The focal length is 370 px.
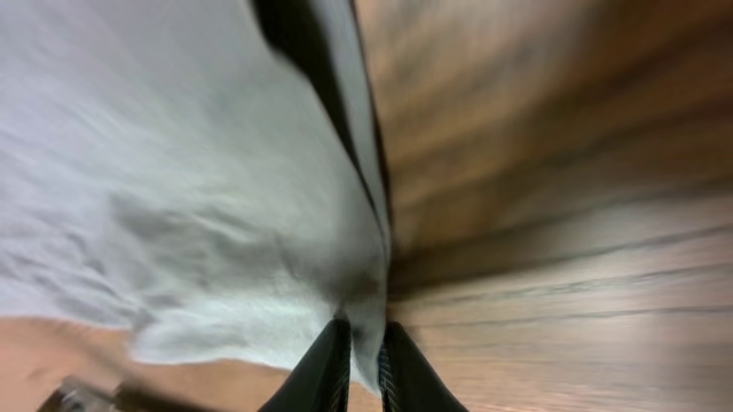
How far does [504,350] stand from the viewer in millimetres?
100

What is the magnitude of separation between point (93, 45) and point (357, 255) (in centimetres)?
7.4

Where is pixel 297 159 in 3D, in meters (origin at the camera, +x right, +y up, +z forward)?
(-0.014, 0.010, 0.079)

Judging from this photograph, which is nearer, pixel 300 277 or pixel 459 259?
pixel 459 259

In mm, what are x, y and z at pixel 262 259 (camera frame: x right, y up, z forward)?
(-29, -16, 108)

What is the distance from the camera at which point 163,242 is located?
0.397 feet

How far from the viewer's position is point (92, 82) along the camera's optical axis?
8.5cm

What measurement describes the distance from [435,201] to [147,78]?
0.07 metres

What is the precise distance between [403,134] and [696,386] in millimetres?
85

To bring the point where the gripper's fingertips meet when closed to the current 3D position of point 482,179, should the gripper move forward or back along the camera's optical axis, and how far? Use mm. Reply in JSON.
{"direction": "back", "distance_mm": 27}

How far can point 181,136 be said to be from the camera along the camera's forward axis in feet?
0.28

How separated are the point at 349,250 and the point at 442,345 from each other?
44 millimetres

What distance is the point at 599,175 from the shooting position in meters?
0.06

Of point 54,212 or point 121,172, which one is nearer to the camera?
point 121,172

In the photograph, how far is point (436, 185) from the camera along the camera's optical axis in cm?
7.2

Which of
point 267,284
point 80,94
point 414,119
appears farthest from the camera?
point 267,284

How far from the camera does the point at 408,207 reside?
79 millimetres

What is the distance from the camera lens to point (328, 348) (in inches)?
2.94

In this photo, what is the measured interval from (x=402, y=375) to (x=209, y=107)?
6.5 centimetres

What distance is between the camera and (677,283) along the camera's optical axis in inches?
2.60

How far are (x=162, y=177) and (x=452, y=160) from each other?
0.256ft

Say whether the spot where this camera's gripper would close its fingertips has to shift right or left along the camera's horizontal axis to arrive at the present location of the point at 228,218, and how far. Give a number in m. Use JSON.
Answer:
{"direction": "left", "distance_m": 0.037}

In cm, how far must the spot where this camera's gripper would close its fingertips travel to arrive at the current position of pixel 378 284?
1.5

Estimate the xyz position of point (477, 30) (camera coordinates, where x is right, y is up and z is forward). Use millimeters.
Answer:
(16, 24, 51)

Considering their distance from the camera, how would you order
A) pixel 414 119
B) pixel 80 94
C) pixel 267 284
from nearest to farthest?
pixel 414 119, pixel 80 94, pixel 267 284

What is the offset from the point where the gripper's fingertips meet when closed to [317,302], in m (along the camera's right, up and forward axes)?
(-0.014, 0.005, 0.018)
